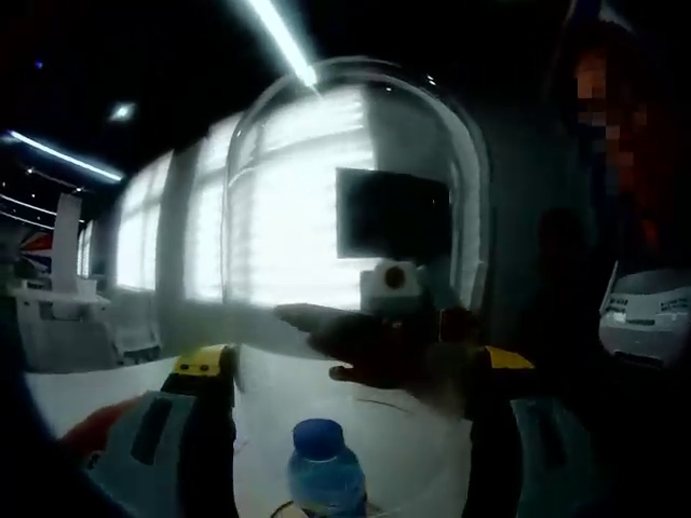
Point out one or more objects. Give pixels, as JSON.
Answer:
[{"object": "white table", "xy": [367, 432]}, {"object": "bottle", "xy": [322, 469]}]

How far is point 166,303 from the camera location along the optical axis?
174.8cm

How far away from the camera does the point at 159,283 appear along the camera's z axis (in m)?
1.826

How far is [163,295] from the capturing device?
1.780 m
